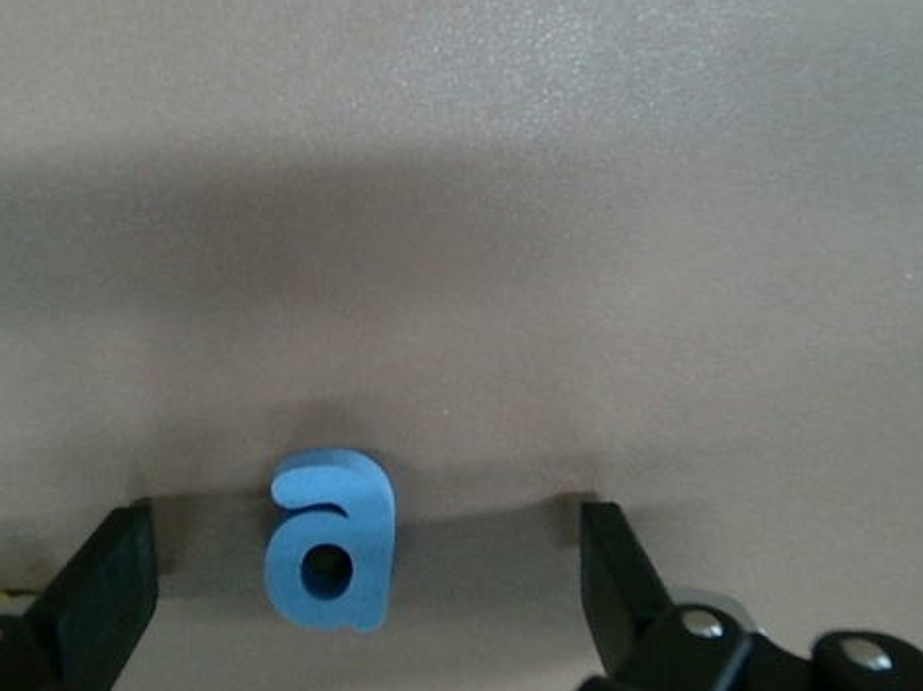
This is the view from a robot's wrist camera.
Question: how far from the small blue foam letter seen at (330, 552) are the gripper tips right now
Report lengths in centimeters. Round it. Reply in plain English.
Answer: Distance from the claw tips to the small blue foam letter seen at (330, 552) is estimated at 2 cm.

